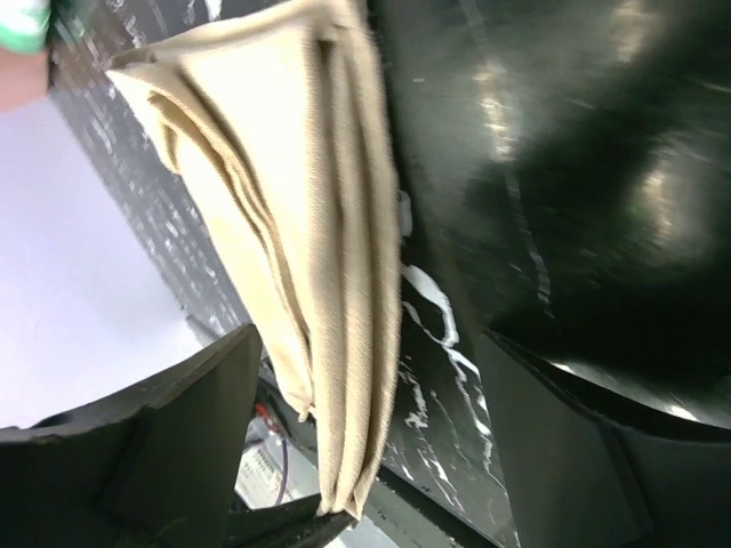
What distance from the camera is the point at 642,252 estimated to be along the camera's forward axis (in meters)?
0.093

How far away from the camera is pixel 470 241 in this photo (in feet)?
0.431

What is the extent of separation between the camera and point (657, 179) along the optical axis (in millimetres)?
83

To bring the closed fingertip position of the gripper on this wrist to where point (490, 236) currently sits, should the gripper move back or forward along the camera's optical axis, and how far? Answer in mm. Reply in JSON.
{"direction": "back", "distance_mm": 26}

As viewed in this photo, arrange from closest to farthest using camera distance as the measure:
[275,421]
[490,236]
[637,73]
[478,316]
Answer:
[637,73] → [490,236] → [478,316] → [275,421]

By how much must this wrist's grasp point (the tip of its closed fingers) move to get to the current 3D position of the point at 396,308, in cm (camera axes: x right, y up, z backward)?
(1.1, 0.9, -1.0)

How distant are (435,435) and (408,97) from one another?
6.72 inches

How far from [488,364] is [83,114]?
567 mm

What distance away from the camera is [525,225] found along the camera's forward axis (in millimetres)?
112

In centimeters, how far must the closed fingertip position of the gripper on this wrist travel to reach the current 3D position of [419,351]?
5.0

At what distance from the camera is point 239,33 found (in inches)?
5.11

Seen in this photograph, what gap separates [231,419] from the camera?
12.0cm

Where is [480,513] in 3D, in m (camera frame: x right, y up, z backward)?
(0.059, -0.127, -0.240)

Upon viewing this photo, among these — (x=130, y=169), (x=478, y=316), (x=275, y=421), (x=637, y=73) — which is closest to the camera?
(x=637, y=73)

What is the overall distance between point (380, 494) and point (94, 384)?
64.8cm

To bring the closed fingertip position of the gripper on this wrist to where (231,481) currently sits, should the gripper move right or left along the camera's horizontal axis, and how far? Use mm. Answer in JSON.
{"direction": "left", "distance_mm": 36}

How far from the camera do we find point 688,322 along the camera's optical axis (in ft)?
0.305

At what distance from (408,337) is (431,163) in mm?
89

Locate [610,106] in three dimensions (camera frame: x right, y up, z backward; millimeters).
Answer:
(45, 32, -82)

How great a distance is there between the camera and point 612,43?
3.01 inches

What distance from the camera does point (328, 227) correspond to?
13.5 cm

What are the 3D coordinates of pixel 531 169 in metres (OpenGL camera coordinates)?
(0.037, 0.025, -0.102)

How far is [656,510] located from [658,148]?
0.196ft

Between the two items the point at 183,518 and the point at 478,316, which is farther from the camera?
the point at 478,316

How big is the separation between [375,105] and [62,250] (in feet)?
2.579

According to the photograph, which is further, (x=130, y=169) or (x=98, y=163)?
(x=98, y=163)
